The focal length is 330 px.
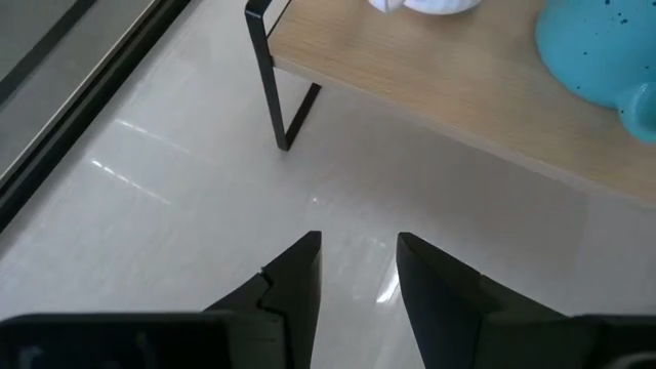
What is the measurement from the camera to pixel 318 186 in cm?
36.0

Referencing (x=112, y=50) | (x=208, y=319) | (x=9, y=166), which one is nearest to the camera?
(x=208, y=319)

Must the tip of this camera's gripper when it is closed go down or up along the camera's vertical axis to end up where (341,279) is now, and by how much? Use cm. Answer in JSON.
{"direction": "down", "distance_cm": 7.0}

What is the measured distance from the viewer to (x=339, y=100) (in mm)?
405

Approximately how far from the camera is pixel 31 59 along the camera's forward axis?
131.0 cm

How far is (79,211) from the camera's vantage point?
0.330 m

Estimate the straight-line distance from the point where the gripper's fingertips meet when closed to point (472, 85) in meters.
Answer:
0.151

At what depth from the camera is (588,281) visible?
34.0 centimetres

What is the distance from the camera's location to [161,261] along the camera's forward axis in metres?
0.319

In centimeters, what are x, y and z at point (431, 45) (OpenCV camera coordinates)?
(6.5, -9.3, 21.5)

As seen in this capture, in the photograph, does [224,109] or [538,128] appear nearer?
[538,128]

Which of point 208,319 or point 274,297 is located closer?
point 208,319

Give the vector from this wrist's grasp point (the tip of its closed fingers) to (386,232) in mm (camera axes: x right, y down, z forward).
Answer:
(48, 27, 236)

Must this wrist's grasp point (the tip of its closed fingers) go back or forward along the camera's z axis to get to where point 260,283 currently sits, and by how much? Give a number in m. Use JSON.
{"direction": "back", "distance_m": 0.040}

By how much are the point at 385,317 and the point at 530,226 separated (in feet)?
0.621

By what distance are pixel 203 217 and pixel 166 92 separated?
0.165 meters

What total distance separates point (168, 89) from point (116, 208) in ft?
0.497

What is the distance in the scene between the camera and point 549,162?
7.72 inches

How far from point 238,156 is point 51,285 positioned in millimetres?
210

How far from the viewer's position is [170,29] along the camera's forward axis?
16.69 inches

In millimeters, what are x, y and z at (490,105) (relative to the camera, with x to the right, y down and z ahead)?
(99, -52, 205)

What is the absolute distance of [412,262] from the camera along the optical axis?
0.294 ft

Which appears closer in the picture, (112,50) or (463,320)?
(463,320)

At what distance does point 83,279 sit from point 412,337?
313 mm

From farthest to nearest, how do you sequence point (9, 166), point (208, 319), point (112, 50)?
point (112, 50) > point (9, 166) > point (208, 319)

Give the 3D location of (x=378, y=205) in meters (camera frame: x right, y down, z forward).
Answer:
(0.051, 0.019, 0.357)

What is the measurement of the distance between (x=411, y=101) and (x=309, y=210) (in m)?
0.179
